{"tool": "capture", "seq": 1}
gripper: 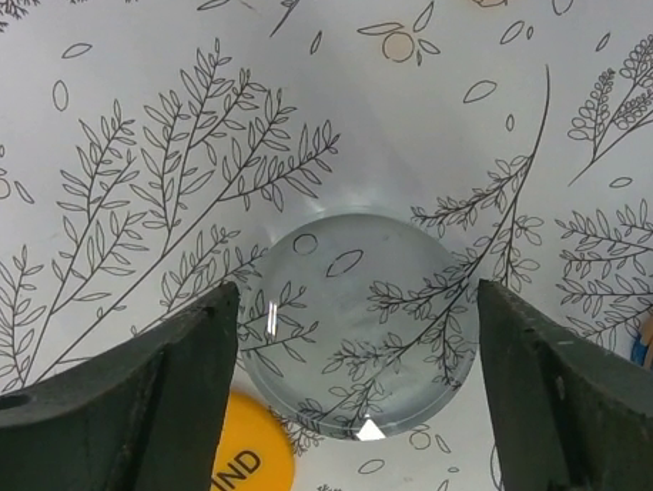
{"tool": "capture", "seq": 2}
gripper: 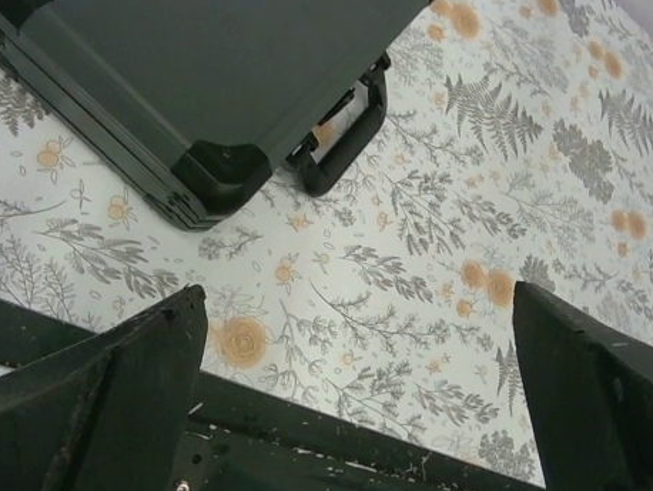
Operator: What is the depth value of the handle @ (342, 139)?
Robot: about 50 centimeters
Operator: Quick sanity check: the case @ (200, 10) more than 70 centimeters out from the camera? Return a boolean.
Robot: false
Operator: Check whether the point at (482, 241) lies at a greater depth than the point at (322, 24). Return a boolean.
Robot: true
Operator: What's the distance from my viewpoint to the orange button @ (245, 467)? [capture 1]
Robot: about 16 centimeters
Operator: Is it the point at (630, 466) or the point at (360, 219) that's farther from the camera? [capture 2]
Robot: the point at (360, 219)
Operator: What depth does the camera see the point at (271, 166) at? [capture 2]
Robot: about 38 centimeters
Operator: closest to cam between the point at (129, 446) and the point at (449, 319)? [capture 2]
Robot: the point at (129, 446)
